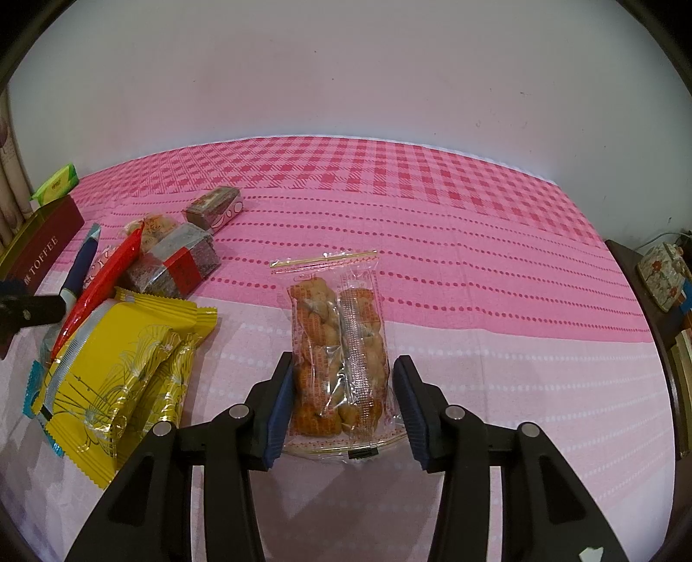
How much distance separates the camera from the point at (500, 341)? 5.3 inches
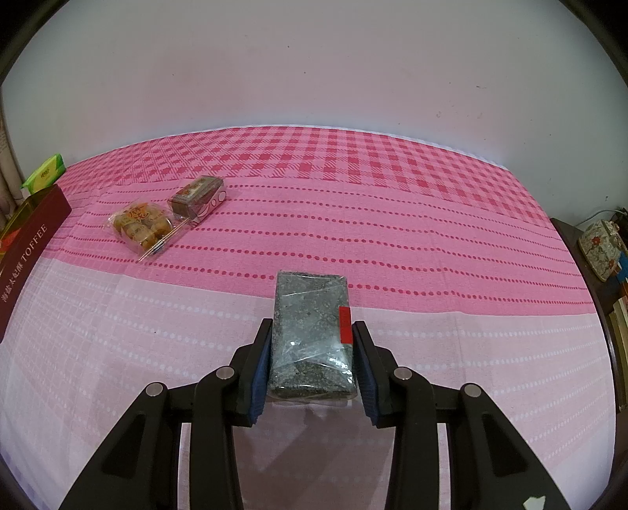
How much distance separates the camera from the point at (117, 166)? 11.0 inches
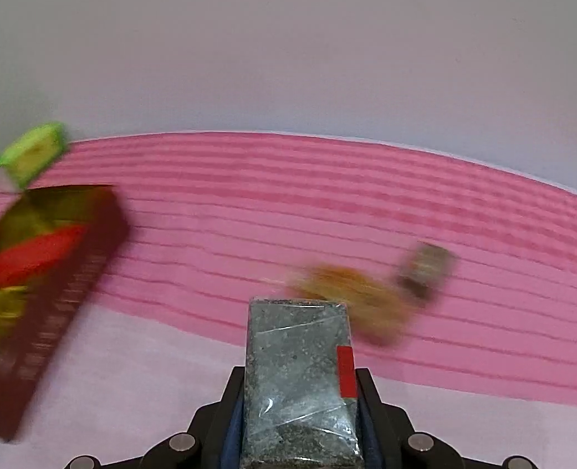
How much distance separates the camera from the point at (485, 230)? 10.8 inches
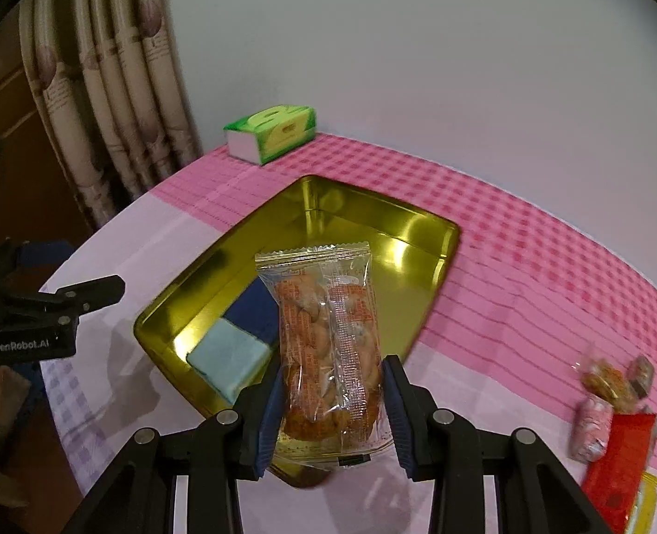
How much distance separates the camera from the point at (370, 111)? 16.5 inches
